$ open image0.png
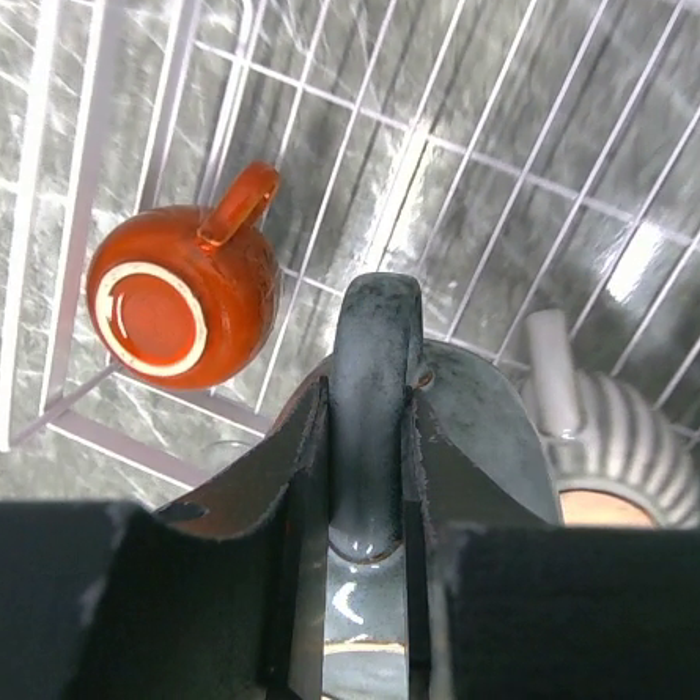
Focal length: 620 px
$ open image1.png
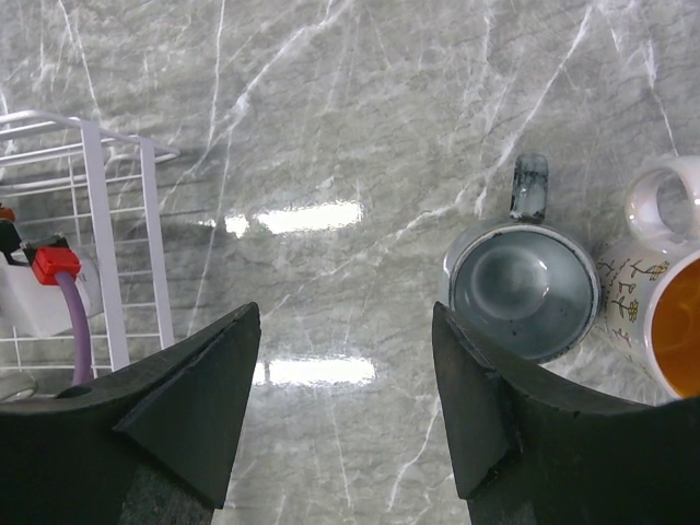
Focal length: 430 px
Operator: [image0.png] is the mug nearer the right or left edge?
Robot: left
